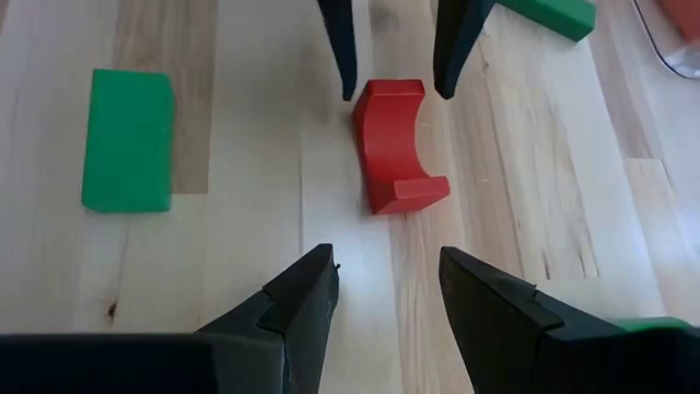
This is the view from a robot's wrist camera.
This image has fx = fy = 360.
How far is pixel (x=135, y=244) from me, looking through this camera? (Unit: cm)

14.8 centimetres

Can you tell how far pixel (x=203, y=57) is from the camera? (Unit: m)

0.180 metres

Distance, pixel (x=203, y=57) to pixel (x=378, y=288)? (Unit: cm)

14.6 centimetres

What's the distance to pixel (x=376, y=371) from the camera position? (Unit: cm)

16.0 centimetres

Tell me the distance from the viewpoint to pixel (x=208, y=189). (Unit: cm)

16.3 centimetres

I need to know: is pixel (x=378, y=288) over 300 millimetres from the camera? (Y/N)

N

